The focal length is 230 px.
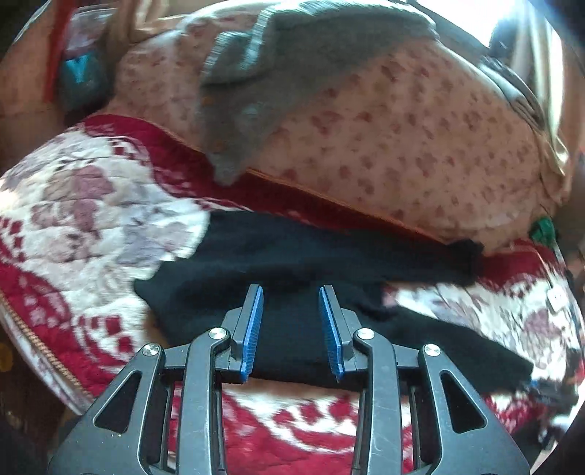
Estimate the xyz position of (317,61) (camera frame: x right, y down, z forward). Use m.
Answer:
(0.059, -0.377, 0.361)

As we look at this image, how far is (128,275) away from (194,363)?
0.27 m

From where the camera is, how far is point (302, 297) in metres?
0.26

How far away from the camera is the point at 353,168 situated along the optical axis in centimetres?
45.2

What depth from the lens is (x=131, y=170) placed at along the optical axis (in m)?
0.35

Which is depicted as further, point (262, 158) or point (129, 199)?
point (262, 158)

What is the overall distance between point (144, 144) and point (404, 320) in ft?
1.88

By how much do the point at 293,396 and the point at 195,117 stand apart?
21.40 inches

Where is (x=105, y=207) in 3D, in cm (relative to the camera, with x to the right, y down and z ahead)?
(-31.7, -5.6, 29.1)

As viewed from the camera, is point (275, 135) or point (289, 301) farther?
point (275, 135)

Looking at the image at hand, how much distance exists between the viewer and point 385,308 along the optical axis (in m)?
0.24

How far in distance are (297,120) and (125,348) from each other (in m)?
0.50

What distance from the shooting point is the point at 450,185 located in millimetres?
448

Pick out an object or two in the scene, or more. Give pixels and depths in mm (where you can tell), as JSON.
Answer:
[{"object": "red-and-white floral quilt", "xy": [91, 219]}, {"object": "grey garment", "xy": [255, 73], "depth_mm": 374}]

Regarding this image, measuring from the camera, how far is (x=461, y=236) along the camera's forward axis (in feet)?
1.53

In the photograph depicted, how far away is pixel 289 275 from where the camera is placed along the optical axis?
26.9 centimetres

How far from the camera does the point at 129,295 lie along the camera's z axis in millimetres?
228
